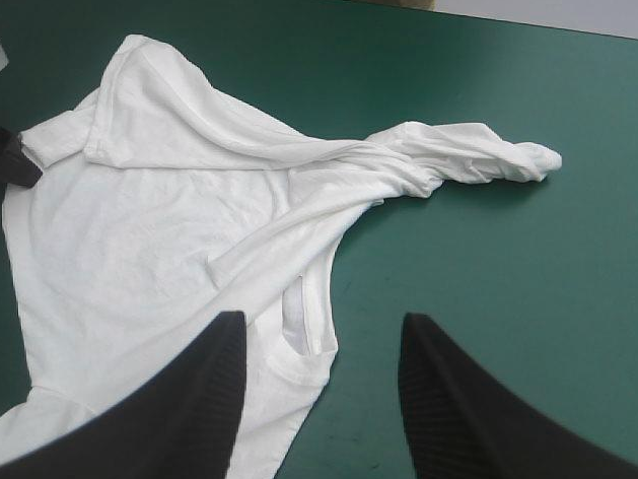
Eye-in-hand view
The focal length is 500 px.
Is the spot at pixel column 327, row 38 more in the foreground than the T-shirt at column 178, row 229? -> No
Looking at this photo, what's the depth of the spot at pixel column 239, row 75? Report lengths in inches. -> 24 inches.
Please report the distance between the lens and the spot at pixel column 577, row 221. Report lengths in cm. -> Estimated at 49 centimeters.
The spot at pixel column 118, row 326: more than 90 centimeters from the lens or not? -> No
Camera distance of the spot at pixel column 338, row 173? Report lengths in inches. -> The spot at pixel column 338, row 173 sits about 21 inches away.
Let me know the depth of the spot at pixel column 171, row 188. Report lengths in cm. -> Roughly 53 centimeters from the viewpoint.
